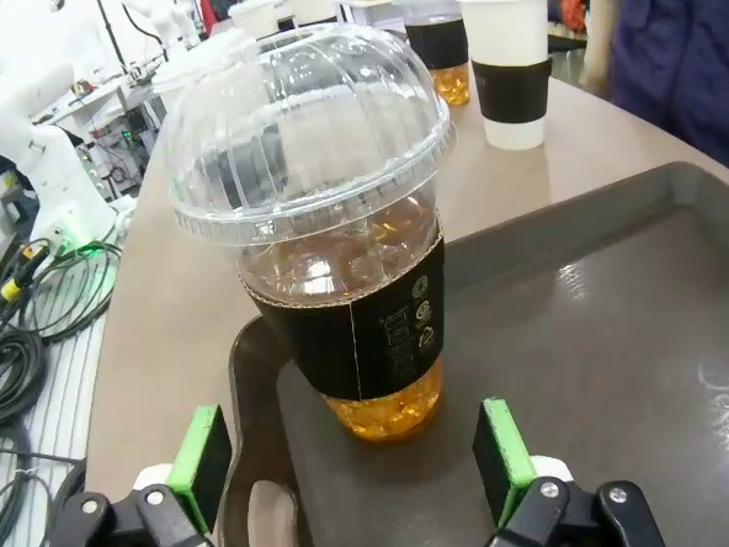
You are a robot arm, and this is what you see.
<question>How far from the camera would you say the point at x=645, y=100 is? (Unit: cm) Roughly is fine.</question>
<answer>48</answer>
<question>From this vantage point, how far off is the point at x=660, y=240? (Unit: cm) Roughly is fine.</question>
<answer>27</answer>
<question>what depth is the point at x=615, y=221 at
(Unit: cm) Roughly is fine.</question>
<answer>29</answer>
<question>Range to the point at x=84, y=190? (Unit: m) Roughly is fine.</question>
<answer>0.73</answer>
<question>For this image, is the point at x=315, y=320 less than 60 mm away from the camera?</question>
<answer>no</answer>
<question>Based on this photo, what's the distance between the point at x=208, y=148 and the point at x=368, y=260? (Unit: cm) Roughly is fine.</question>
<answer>5</answer>
